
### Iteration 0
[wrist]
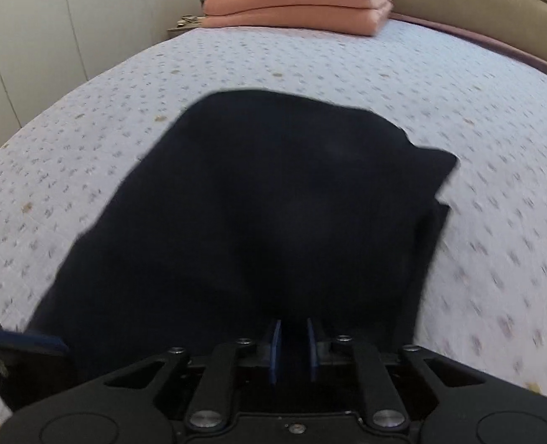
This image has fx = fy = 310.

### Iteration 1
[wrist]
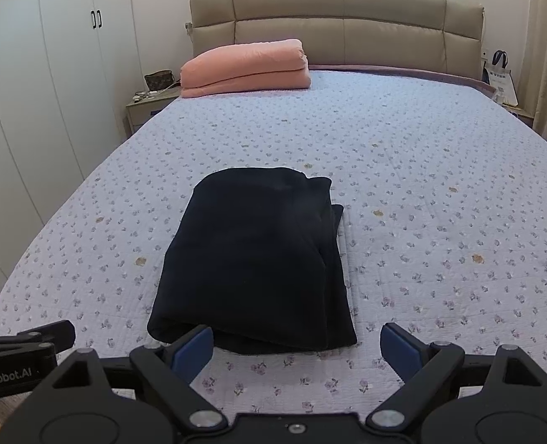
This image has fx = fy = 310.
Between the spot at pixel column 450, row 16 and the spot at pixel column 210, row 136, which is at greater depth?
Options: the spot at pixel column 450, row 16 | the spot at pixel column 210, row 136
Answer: the spot at pixel column 450, row 16
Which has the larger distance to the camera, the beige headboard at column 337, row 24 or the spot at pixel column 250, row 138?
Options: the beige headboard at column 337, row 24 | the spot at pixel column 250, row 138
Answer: the beige headboard at column 337, row 24
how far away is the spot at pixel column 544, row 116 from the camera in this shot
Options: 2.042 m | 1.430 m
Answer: 1.430 m
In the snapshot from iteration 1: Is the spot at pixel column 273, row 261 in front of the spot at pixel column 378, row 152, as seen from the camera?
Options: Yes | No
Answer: Yes
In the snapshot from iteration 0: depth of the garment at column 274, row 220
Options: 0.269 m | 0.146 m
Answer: 0.146 m
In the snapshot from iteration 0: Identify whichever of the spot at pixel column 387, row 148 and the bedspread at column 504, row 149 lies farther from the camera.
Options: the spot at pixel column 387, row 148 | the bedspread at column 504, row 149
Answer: the bedspread at column 504, row 149
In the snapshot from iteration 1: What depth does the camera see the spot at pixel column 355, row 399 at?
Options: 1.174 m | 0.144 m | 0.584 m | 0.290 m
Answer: 0.290 m
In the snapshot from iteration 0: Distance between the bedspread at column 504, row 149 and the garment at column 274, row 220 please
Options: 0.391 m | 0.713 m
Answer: 0.391 m
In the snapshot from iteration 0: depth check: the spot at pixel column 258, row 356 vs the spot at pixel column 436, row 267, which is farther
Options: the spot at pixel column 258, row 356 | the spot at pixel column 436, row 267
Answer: the spot at pixel column 436, row 267
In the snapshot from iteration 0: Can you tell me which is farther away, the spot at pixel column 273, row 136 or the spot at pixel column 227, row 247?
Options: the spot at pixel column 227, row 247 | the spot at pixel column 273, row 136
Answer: the spot at pixel column 273, row 136
